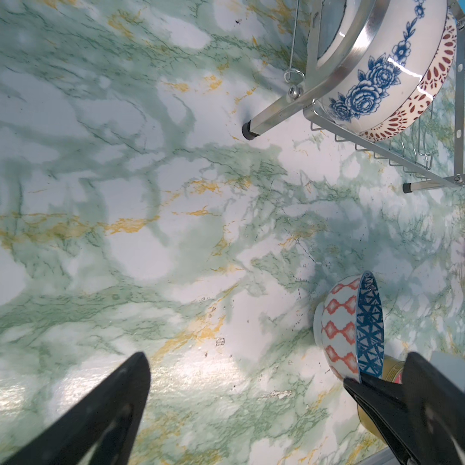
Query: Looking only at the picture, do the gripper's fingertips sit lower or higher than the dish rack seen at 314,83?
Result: Lower.
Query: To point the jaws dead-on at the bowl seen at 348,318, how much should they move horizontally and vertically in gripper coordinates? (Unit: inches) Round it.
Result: 3 in right; 4 in down.
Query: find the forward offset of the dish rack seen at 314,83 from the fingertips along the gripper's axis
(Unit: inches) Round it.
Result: 5 in.
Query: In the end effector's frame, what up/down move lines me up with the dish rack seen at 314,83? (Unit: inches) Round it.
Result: 3 in up.
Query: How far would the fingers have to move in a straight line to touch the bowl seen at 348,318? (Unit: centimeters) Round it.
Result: 17 cm.
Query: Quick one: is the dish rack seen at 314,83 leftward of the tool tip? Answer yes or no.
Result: No.
